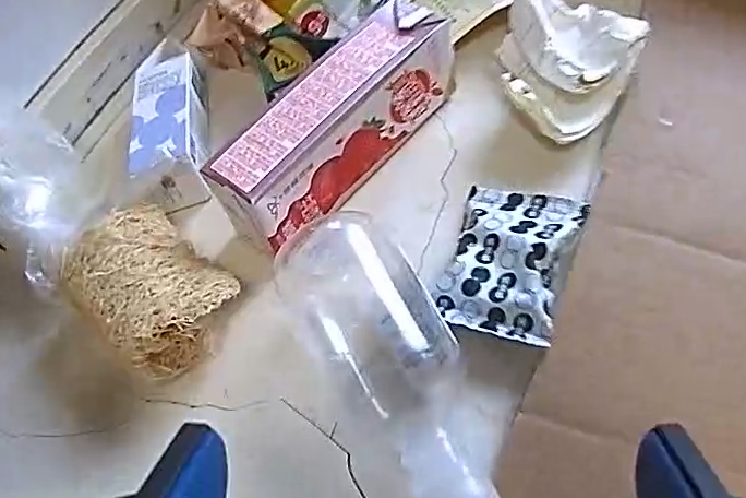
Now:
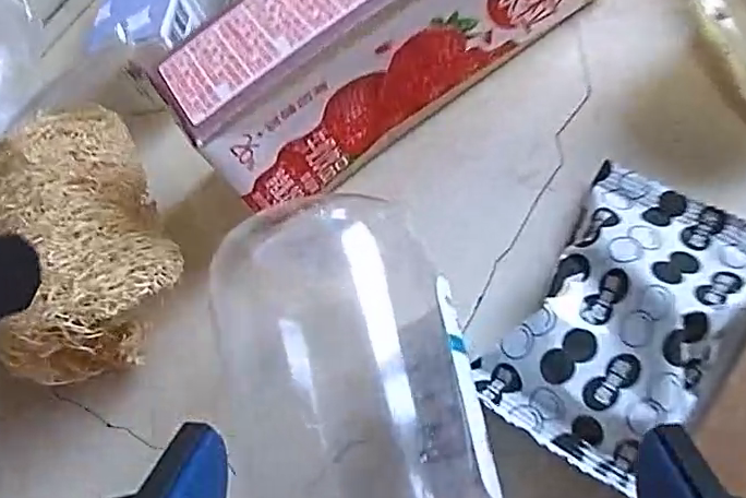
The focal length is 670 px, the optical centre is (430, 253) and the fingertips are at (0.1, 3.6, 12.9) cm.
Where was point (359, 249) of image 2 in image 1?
[358, 239]
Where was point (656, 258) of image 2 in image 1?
[511, 224]
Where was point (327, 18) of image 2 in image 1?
[309, 126]
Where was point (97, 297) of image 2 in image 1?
[194, 305]
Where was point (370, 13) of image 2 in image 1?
[331, 122]
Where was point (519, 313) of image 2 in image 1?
[443, 267]
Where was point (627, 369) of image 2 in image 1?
[509, 279]
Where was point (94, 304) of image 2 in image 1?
[193, 308]
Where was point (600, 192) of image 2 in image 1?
[473, 203]
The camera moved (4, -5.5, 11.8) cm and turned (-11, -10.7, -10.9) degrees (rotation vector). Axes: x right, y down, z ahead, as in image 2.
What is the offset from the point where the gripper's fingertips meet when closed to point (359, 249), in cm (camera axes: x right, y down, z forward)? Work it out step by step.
Same point in image 1: (358, 239)
Lens distortion: small
Without the rotation = (358, 239) rotated by (11, 10.7, 10.9) degrees = (499, 107)
Shift in y = 107 − 249 = -142 px
Pixels from centre = 107 − 253 = -146 px
Depth = (focal length × move down − pixels from centre × move ahead) ÷ shift = (670 × (-5.5) − (-146) × 11.8) ÷ (-142) = (-3685 − (-1722.8)) ÷ (-142) = -1962.2 ÷ (-142) = 13.8 cm
Right of the camera = (x − centre x) × depth ÷ focal length = (359 − 430) × 13.8 ÷ 670 = -1.5 cm
Down from the camera = (y − centre y) × depth ÷ focal length = (249 − 253) × 13.8 ÷ 670 = -0.1 cm
Offset = (right, down, depth) − fingertips = (-1.5, -0.1, 13.8) − (0.1, 3.6, 12.9) = (-1.6, -3.7, 0.9) cm
Between the fingers? no
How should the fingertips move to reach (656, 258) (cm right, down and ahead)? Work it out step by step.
Same point in image 1: (511, 224)
Lens distortion: small
Without the rotation = (511, 224) rotated by (11, 10.7, 10.9) degrees = (663, 118)
Shift in y = 118 − 258 = -140 px
Pixels from centre = 118 − 253 = -135 px
Depth = (focal length × move down − pixels from centre × move ahead) ÷ shift = (670 × (-5.5) − (-135) × 11.8) ÷ (-140) = (-3685 − (-1593)) ÷ (-140) = -2092 ÷ (-140) = 14.9 cm
Right of the camera ≈ 5.2 cm
Down from the camera ≈ 0.1 cm
Offset = (right, down, depth) − fingertips = (5.2, 0.1, 14.9) − (0.1, 3.6, 12.9) = (5.1, -3.5, 2.0) cm
Between the fingers? no
